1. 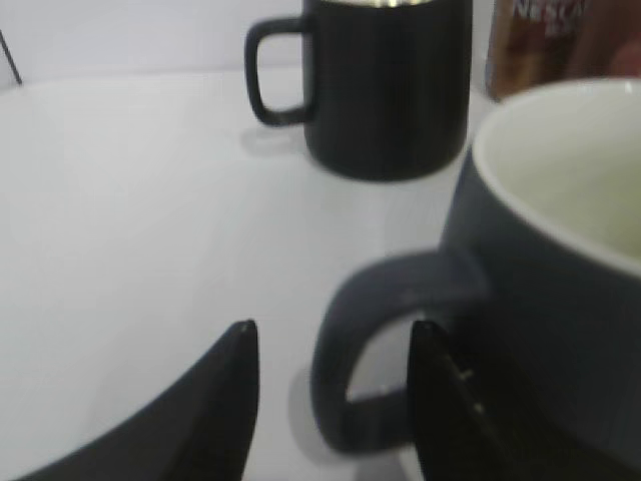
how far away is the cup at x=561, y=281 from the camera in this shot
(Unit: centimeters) 8.3 cm
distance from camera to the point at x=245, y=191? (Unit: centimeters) 25.0 cm
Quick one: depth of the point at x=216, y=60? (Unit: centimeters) 39.6 cm
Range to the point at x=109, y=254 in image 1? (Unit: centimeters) 21.6 cm
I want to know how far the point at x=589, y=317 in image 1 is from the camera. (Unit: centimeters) 8.2 cm
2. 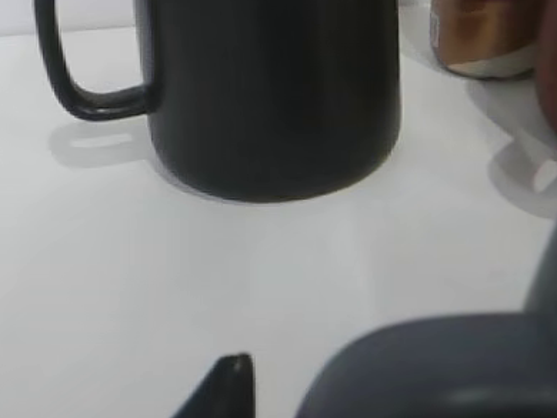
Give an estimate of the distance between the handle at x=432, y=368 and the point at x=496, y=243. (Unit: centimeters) 12.3 cm
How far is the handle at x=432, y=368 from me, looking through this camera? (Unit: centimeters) 8.1 cm
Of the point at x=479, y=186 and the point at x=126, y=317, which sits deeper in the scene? the point at x=479, y=186
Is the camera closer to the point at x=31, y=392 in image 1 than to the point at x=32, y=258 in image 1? yes
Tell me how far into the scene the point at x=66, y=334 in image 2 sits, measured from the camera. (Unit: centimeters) 17.8 cm
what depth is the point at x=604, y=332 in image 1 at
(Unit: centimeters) 8.1 cm
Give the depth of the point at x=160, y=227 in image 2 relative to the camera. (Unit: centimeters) 21.4 cm
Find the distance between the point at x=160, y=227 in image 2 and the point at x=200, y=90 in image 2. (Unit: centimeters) 4.3 cm
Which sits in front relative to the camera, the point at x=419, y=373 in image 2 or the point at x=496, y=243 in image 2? the point at x=419, y=373 in image 2
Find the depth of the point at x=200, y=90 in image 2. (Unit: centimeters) 20.8 cm
